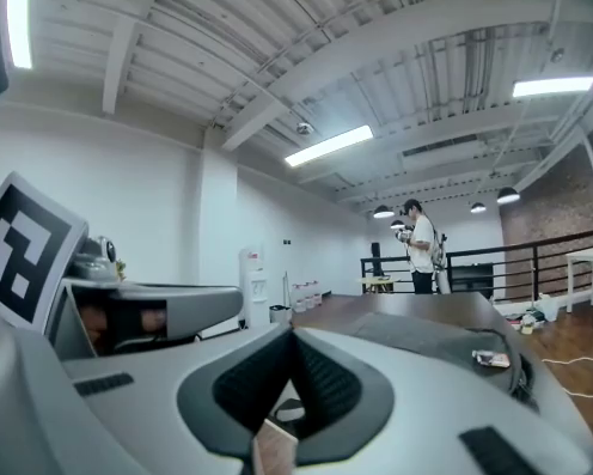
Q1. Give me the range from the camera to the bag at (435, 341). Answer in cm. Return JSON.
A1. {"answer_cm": 28.9}

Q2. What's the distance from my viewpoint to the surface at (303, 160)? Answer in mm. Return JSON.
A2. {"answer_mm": 2338}

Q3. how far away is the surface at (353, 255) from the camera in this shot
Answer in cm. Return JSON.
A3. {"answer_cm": 566.0}

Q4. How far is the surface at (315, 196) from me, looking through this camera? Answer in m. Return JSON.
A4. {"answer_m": 4.351}

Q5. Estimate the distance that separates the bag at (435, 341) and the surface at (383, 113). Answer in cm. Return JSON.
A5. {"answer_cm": 286.5}

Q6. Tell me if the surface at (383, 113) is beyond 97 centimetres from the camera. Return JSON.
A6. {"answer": true}

